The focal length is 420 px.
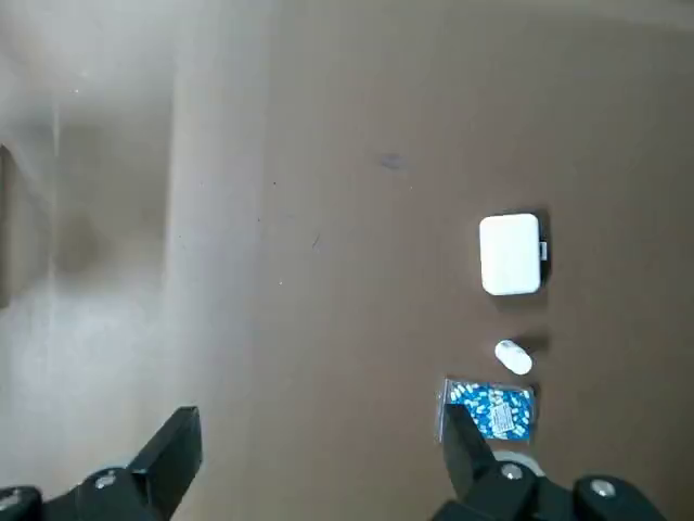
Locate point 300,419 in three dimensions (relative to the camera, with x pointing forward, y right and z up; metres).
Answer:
(0.629, -0.071, -0.236)

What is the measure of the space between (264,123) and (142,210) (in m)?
0.212

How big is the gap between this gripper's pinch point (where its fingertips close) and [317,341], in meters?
0.465

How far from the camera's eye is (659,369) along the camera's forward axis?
62.1 centimetres

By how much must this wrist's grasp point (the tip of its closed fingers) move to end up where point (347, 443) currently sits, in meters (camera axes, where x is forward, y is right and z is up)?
(0.478, 0.007, -0.220)

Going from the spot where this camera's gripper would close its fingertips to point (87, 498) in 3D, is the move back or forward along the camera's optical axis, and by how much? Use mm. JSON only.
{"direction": "back", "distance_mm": 65}

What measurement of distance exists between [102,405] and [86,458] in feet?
0.299

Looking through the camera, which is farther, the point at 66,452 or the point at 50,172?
the point at 66,452

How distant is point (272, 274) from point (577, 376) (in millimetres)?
475

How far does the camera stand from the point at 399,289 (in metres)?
0.607

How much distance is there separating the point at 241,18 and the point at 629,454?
0.850 metres

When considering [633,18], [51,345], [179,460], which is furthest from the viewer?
[51,345]

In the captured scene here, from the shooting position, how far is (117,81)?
57.4cm

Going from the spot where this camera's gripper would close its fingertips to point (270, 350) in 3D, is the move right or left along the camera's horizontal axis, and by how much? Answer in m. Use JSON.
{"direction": "left", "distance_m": 0.106}

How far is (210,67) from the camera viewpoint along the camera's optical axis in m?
0.572

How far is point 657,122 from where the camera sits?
58.1cm

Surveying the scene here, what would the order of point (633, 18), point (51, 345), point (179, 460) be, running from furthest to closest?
point (51, 345), point (633, 18), point (179, 460)

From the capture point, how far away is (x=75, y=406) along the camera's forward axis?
63.0 cm

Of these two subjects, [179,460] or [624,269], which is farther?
[624,269]

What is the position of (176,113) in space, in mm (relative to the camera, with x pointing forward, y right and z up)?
(579, -239, 207)

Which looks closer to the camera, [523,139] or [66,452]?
[523,139]

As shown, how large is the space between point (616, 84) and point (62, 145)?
30.57 inches

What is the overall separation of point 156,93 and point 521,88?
1.651 ft

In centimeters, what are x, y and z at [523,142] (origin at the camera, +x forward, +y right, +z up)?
(58.4, 24.4, 16.7)

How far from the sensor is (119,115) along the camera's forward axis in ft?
1.900

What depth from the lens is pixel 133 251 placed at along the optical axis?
60.1 cm

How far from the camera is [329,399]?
0.626 m
